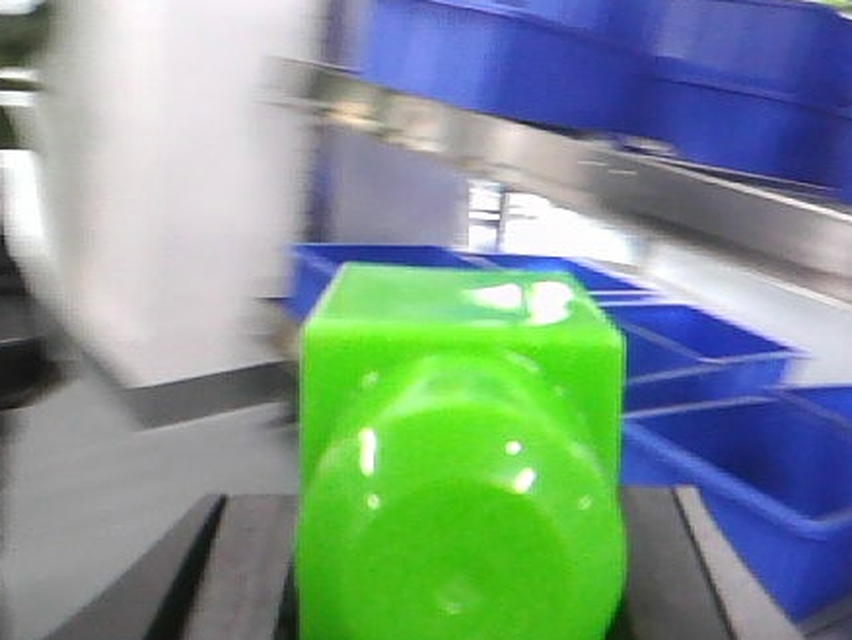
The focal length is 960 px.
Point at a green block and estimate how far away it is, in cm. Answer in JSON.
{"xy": [463, 541], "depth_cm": 8.3}
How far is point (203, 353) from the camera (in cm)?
230.3
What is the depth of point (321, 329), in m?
0.096
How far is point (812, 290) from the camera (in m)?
1.206
